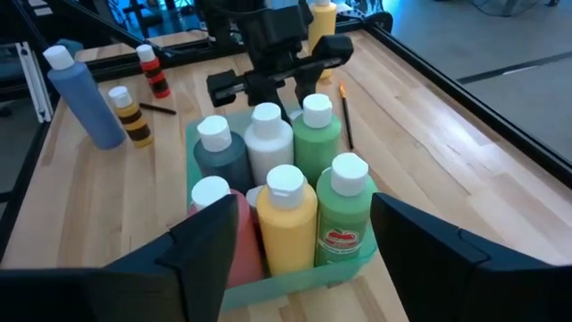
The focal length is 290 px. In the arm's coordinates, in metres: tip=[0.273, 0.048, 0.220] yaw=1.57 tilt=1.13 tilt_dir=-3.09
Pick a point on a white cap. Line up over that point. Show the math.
White cap: at (350, 168)
Where the gripper would land: below the image
Gap right in the image ≈ 0.031 m
Gap up in the image ≈ 0.083 m
Image right, in the arm's axes = (cos(yaw), sin(yaw)) = (cos(1.57), sin(1.57)) = (0.001, 1.000)
Image up, in the arm's axes = (-sin(yaw), cos(yaw)) = (-1.000, 0.001)
Move = gap right * image right + gap up * image up = 0.031 * (0.001, 1.000) + 0.083 * (-1.000, 0.001) = (-0.083, 0.031) m
Goal = tip + move = (0.273, 0.048) + (-0.083, 0.031) = (0.190, 0.079) m
Distance to move = sqrt((-0.083)^2 + 0.031^2) = 0.089 m
Already lined up (within 0.02 m)? 0.089 >= 0.02, so no
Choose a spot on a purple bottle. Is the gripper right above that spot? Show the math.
Purple bottle: at (70, 76)
Where the gripper would land: below the image
Gap right in the image ≈ -0.311 m
Gap up in the image ≈ 0.289 m
Image right, in the arm's axes = (cos(yaw), sin(yaw)) = (cos(1.57), sin(1.57)) = (0.001, 1.000)
Image up, in the arm's axes = (-sin(yaw), cos(yaw)) = (-1.000, 0.001)
Move = gap right * image right + gap up * image up = -0.311 * (0.001, 1.000) + 0.289 * (-1.000, 0.001) = (-0.289, -0.311) m
Goal = tip + move = (0.273, 0.048) + (-0.289, -0.311) = (-0.016, -0.263) m
Distance to move = sqrt((-0.289)^2 + (-0.311)^2) = 0.425 m
Lined up (within 0.02 m)? 0.425 >= 0.02, so no
